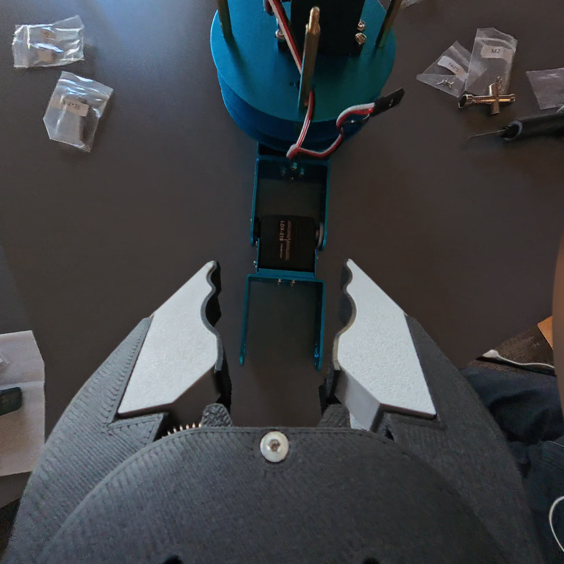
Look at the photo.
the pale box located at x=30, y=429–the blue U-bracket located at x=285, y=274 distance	26.2 in.
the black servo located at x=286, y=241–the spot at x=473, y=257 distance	6.3 in.
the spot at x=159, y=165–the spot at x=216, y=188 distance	2.0 in.
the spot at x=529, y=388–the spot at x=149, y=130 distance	22.2 in.
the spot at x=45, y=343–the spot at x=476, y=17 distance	18.7 in.
